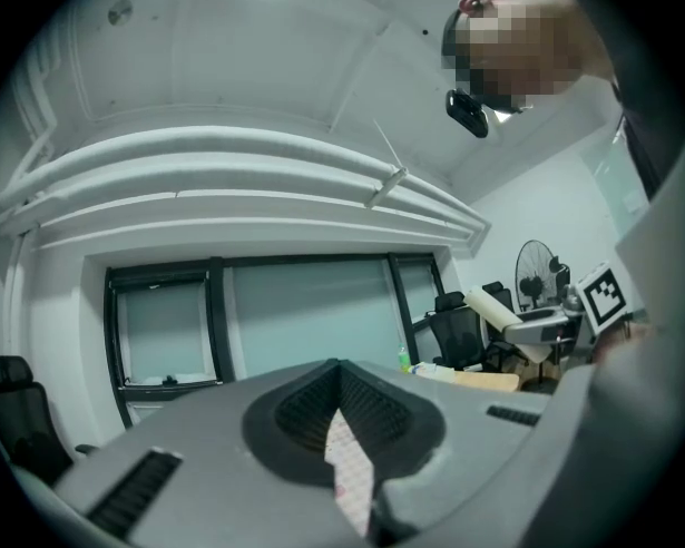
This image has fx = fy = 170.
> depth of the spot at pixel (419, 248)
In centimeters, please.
In this image, the depth of the spot at pixel (419, 248) is roughly 195.7 cm.
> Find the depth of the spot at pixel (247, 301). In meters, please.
The spot at pixel (247, 301) lies at roughly 1.134 m from the camera.
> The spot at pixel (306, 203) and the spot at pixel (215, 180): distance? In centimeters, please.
The distance separating the spot at pixel (306, 203) and the spot at pixel (215, 180) is roughly 57.7 cm.
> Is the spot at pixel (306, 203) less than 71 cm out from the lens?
Nope.
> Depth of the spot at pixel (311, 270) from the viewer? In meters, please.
In this image, the depth of the spot at pixel (311, 270) is roughly 1.444 m.
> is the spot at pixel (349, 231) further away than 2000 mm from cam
Nope.
